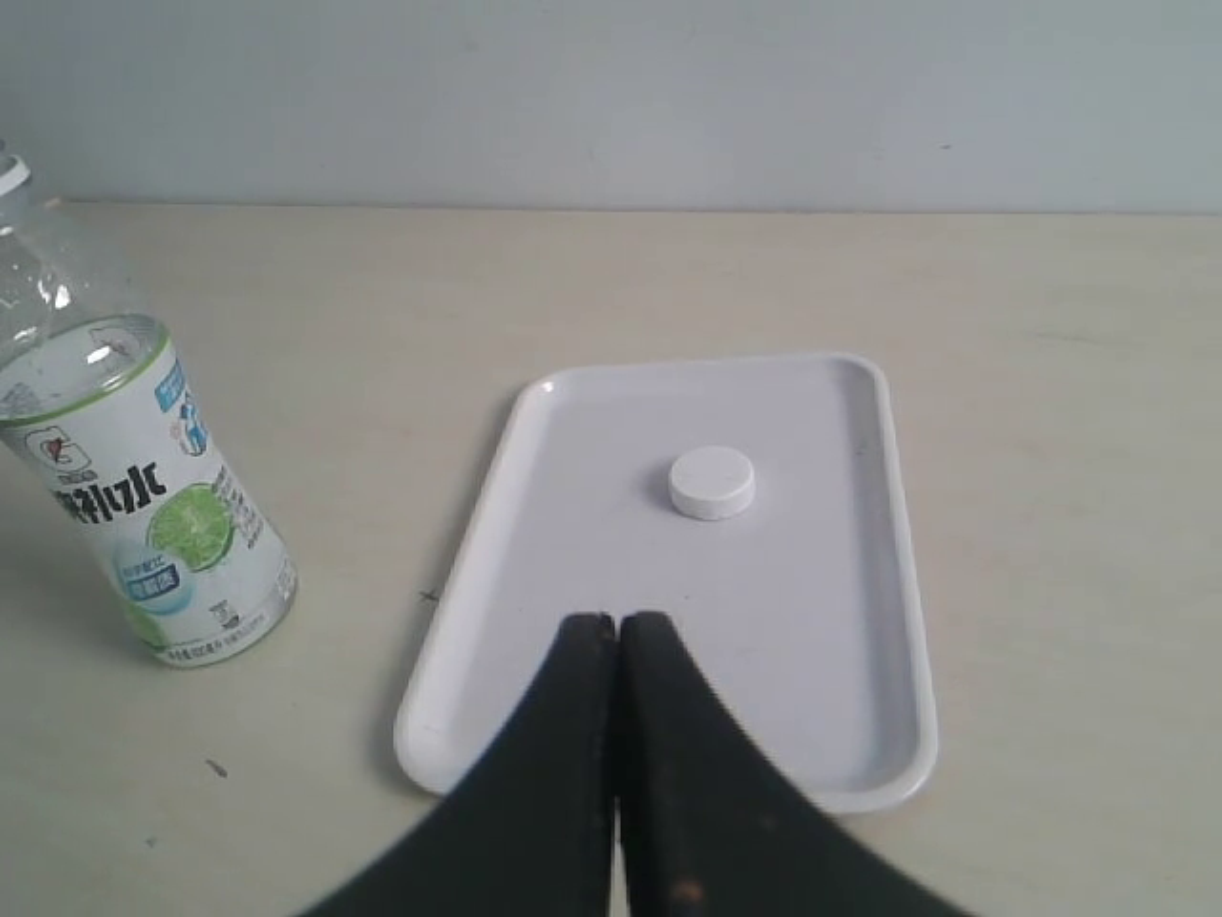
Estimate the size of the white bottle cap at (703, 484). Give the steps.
True size: about 3.9 cm
Edge pixels: (671, 484), (755, 484)
Apparent size = 755 - 671 = 84 px
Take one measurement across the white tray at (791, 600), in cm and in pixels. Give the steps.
True size: about 19.8 cm
Edge pixels: (447, 584), (915, 584)
Apparent size = 915 - 447 = 468 px
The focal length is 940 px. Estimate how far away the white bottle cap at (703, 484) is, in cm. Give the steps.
Distance = focal length * true size / apparent size = 940 * 3.9 / 84 = 43.6 cm
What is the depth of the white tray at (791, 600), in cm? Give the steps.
Distance = focal length * true size / apparent size = 940 * 19.8 / 468 = 39.8 cm
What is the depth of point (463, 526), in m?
0.46
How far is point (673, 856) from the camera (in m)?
0.07
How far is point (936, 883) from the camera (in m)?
0.30
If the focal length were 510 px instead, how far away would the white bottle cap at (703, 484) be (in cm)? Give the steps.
Distance = focal length * true size / apparent size = 510 * 3.9 / 84 = 23.7 cm
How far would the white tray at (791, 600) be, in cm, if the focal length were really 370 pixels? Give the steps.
Distance = focal length * true size / apparent size = 370 * 19.8 / 468 = 15.7 cm
